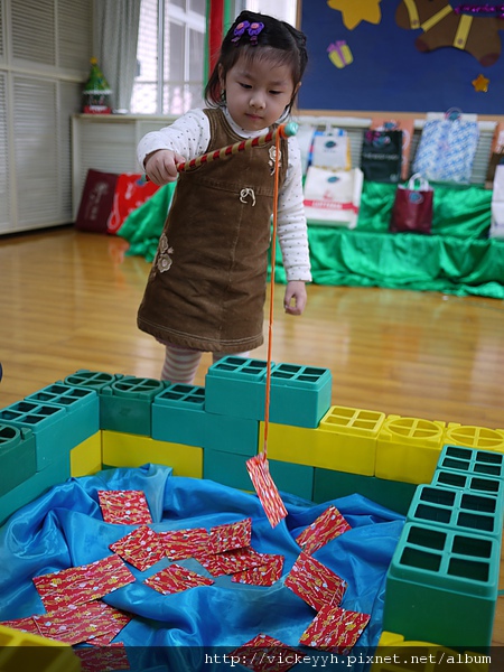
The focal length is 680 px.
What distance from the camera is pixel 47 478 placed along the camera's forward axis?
1.09 metres

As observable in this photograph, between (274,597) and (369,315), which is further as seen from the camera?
(369,315)

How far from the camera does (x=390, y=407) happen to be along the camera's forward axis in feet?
5.91

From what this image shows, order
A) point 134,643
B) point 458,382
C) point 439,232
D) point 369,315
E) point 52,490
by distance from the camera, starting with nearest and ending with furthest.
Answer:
point 134,643 → point 52,490 → point 458,382 → point 369,315 → point 439,232

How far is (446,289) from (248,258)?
2271mm

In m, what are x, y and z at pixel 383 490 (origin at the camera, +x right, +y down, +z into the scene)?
(0.22, 0.26, 1.13)

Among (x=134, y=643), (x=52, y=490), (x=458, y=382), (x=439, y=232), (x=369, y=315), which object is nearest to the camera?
(x=134, y=643)

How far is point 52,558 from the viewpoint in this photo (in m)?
0.98

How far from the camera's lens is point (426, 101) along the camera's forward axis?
4020 millimetres

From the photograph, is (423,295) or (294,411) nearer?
(294,411)

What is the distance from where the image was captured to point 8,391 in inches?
69.6

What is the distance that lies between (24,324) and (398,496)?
171cm

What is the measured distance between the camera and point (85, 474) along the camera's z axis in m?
1.21

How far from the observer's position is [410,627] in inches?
26.2

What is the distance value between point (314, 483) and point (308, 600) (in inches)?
11.2

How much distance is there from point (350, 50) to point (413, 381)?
2768 millimetres

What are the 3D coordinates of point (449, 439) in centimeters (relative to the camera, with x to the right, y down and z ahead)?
(32, 17, 111)

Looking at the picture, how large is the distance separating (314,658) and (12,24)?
446 cm

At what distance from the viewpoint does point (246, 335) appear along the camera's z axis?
136cm

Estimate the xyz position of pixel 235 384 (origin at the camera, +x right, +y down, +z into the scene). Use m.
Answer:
(-0.03, 0.08, 1.17)

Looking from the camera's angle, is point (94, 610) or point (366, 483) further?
point (366, 483)

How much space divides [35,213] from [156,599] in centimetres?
431

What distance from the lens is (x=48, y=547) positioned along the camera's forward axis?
99 cm
